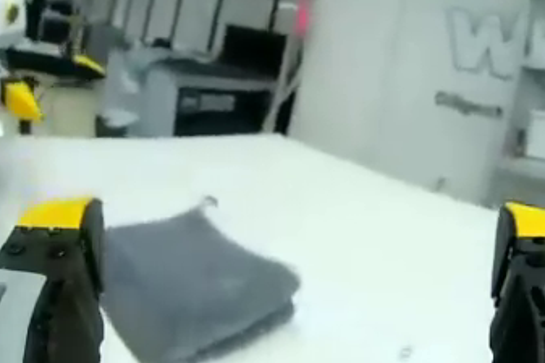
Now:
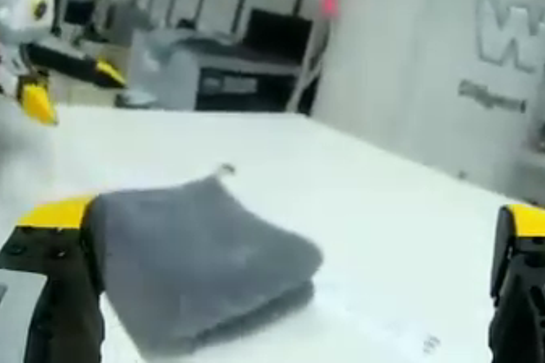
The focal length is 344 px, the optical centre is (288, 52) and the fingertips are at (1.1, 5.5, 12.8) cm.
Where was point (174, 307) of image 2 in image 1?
[170, 329]
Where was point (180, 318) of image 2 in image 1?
[176, 339]
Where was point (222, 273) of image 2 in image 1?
[212, 299]
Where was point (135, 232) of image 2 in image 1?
[127, 264]
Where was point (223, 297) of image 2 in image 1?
[214, 319]
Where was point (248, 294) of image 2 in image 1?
[236, 315]
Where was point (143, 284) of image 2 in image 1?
[139, 306]
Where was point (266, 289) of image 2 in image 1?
[252, 310]
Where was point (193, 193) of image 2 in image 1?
[178, 225]
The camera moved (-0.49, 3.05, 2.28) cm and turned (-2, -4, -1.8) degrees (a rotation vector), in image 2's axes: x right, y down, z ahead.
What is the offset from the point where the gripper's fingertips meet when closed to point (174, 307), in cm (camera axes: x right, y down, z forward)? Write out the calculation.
Match in image 1: (170, 329)
Lens distortion: too large to triangulate
Depth by eye ~ 18.3 cm
Right of the camera ~ -8.0 cm
Down from the camera ~ 17.9 cm
From the fingertips = (right, down, depth) - fingertips = (-8.0, 17.9, 18.3) - (1.1, 5.5, 12.8) = (-9.1, 12.4, 5.5) cm
Would the fingertips close on that exact spot? no
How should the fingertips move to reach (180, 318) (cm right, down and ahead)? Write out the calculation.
Match in image 1: (176, 339)
Lens distortion: too large to triangulate
Depth by eye ~ 17.7 cm
Right of the camera ~ -7.5 cm
Down from the camera ~ 18.5 cm
From the fingertips = (right, down, depth) - fingertips = (-7.5, 18.5, 17.7) - (1.1, 5.5, 12.8) = (-8.6, 13.0, 4.9) cm
Would the fingertips close on that exact spot? no
